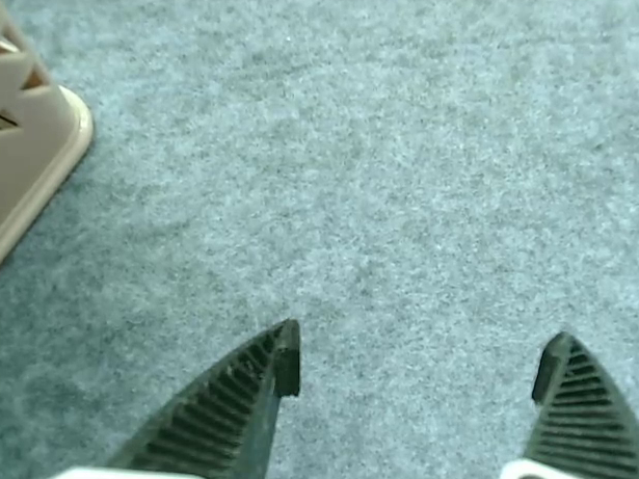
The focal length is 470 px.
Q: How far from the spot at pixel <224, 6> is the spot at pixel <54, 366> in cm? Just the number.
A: 15.4
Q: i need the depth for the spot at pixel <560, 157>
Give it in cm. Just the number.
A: 18.9
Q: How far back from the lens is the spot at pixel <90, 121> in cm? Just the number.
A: 17.8
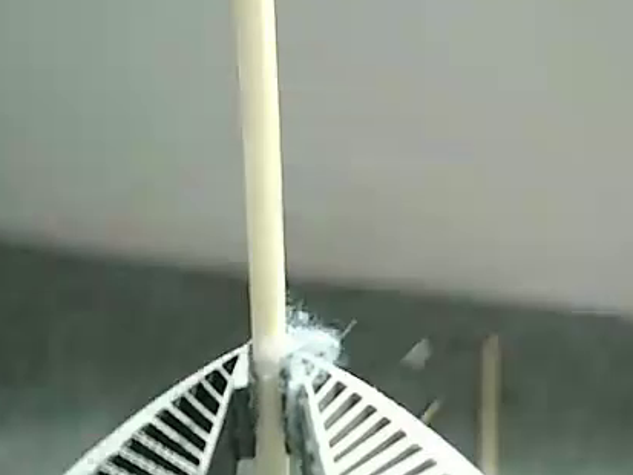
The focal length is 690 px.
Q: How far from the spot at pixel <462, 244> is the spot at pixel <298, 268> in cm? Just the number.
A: 10.0
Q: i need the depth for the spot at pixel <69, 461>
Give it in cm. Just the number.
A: 35.2
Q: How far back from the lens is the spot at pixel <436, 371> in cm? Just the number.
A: 41.2
